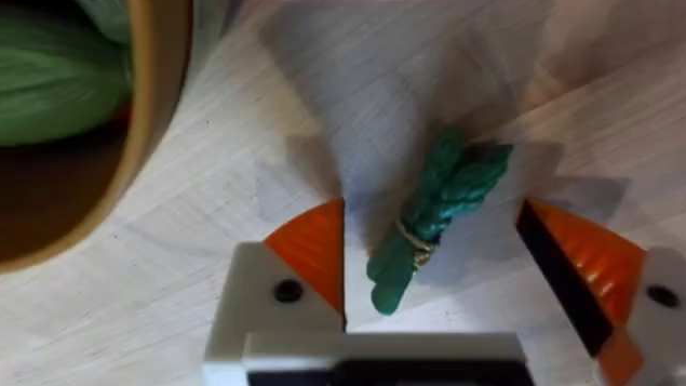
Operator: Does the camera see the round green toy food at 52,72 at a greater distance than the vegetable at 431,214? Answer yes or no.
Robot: no
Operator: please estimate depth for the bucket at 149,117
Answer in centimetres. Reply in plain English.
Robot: Along the camera's viewing axis, the bucket at 149,117 is 7.0 centimetres out.
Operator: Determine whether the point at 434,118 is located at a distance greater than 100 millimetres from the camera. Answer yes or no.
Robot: yes
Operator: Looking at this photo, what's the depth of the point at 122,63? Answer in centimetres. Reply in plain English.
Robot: The range from the camera to the point at 122,63 is 10.6 centimetres.
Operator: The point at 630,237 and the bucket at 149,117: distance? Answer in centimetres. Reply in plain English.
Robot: The bucket at 149,117 lies at a distance from the point at 630,237 of about 23.3 centimetres.
